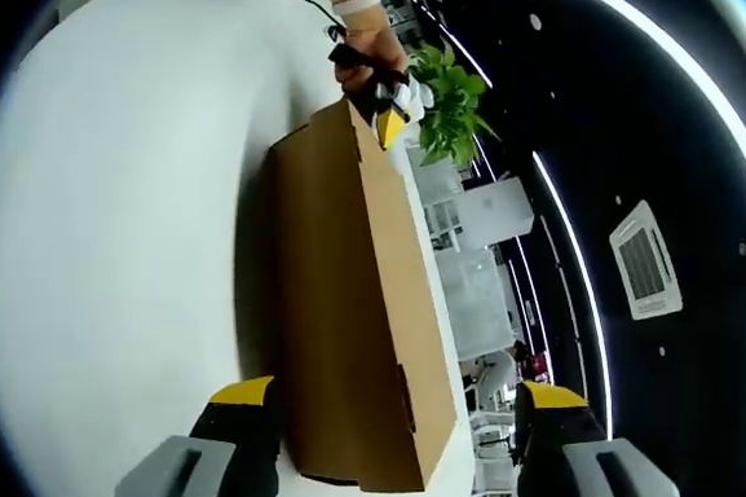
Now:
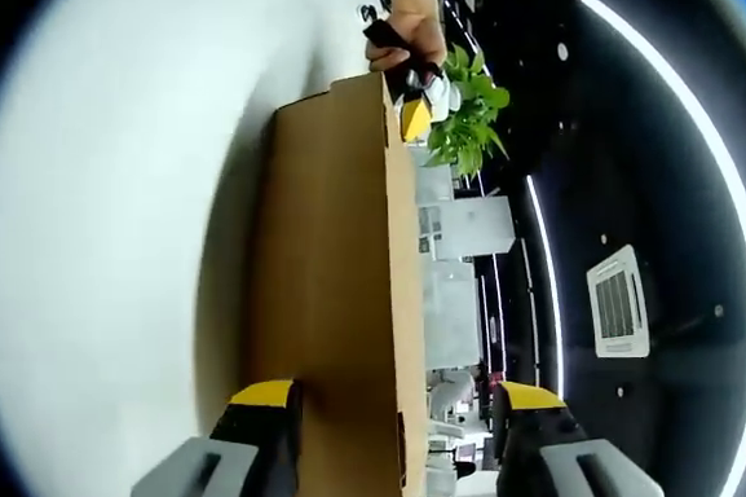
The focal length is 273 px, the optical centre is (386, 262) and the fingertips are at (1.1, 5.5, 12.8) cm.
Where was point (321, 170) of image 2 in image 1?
[311, 194]
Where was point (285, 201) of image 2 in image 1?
[291, 223]
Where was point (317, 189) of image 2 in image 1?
[314, 209]
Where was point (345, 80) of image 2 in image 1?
[320, 112]
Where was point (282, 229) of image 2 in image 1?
[293, 245]
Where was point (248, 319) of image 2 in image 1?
[280, 321]
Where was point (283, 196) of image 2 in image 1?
[290, 219]
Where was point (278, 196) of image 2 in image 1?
[286, 219]
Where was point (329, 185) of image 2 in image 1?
[322, 204]
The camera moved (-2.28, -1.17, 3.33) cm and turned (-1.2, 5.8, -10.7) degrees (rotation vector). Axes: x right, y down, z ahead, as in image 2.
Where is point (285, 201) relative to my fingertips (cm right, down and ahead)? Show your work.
Match in image 1: (291, 223)
Lens distortion: too large to triangulate
Estimated depth ≈ 16.1 cm
Right of the camera ≈ -6.4 cm
Down from the camera ≈ -3.9 cm
From the fingertips = (right, down, depth) − fingertips = (-6.4, -3.9, 16.1) − (1.1, 5.5, 12.8) = (-7.5, -9.4, 3.3) cm
Would the fingertips close on that exact spot? no
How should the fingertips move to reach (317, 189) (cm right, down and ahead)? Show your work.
Match in image 1: (314, 209)
Lens distortion: small
Corrected for the turn = (314, 209) rotated by (1.2, -5.8, 10.7) degrees = (295, 186)
Disparity in x = 295 − 317 = -22 px
Pixels from centre = 295 − 386 = -91 px
Depth = (focal length × move right − pixels from centre × move ahead) ÷ disparity = (273 × (-2.28) − (-91) × 3.33) ÷ (-22) = (-622.44 − (-303.03)) ÷ (-22) = -319.41 ÷ (-22) = 14.5 cm
Right of the camera ≈ -3.9 cm
Down from the camera ≈ -4.1 cm
From the fingertips = (right, down, depth) − fingertips = (-3.9, -4.1, 14.5) − (1.1, 5.5, 12.8) = (-5.0, -9.6, 1.7) cm
Would the fingertips close on that exact spot? no
